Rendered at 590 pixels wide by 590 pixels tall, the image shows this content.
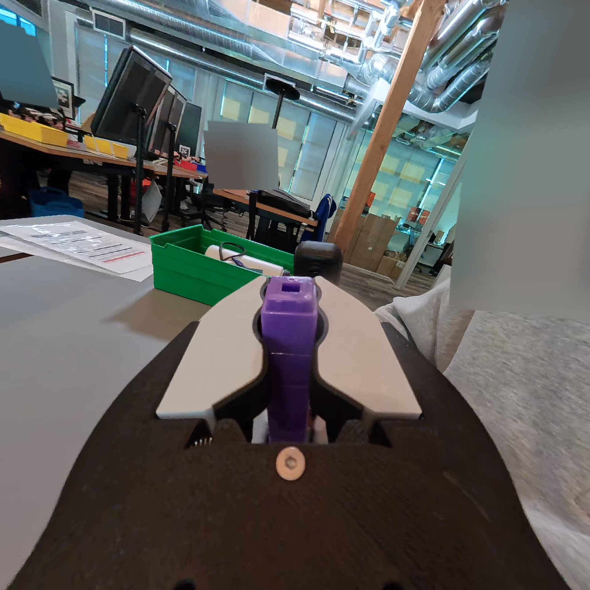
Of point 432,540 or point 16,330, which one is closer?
point 432,540

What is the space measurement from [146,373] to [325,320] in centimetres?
6.2

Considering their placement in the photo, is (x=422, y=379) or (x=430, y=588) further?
(x=422, y=379)

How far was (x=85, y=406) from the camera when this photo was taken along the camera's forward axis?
0.25 metres

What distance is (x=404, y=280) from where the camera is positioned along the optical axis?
13.510ft

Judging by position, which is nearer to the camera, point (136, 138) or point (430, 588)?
point (430, 588)

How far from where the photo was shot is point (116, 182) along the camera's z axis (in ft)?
8.76

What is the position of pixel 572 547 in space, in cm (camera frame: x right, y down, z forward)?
(15.2, 13.9, 13.6)

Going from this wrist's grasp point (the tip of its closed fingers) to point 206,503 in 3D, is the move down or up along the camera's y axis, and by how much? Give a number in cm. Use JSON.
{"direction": "down", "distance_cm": 4.7}

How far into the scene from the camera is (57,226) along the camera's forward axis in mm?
605

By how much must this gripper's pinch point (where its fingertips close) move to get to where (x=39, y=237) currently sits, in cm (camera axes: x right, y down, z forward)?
(-54.4, -11.3, 38.3)

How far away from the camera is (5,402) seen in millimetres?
232

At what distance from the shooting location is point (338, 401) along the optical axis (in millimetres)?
68

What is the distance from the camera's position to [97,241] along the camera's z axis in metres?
0.60

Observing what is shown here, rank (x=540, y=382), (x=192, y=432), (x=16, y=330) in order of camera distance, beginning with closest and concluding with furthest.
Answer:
(x=192, y=432) < (x=540, y=382) < (x=16, y=330)

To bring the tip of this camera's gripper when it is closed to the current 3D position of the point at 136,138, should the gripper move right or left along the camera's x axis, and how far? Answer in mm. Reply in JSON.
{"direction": "left", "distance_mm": 676}

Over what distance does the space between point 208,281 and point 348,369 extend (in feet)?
1.42

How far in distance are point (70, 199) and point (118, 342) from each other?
109.02 inches

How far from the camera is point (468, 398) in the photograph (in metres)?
0.25

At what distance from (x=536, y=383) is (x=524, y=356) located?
24 millimetres

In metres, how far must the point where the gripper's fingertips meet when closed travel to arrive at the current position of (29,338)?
0.36

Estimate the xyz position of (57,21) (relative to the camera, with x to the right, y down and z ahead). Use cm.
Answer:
(-472.8, -545.6, 493.0)

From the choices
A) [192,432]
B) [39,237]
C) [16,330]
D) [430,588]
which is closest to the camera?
[430,588]

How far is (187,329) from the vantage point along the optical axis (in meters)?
0.09

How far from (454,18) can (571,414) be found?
308.8cm

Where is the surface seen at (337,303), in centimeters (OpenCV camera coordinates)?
(1.8, 0.4, 10.3)

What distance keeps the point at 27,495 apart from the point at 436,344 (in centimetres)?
44.0
